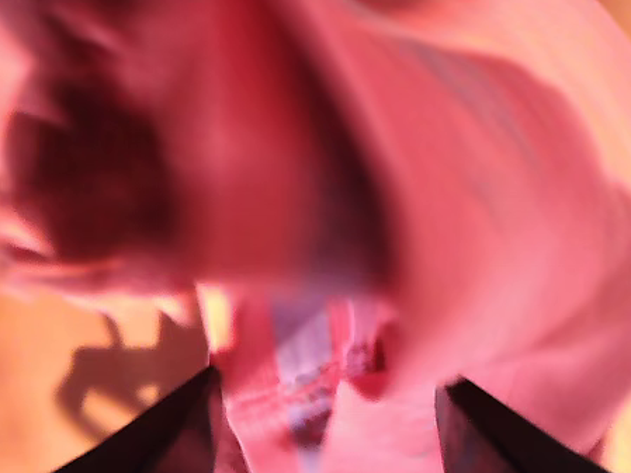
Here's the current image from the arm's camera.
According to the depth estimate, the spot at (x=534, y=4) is 0.24 metres from the camera.
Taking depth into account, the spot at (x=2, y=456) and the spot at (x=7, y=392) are 0.02 metres apart.
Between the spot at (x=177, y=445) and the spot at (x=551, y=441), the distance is 0.06 metres.
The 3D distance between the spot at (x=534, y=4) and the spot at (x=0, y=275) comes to 0.22 metres.
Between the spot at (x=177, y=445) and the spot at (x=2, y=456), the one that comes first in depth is the spot at (x=177, y=445).
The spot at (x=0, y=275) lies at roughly 0.23 metres from the camera.
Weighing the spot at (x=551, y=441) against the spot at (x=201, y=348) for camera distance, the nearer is the spot at (x=551, y=441).
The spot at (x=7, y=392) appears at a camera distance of 0.22 metres.
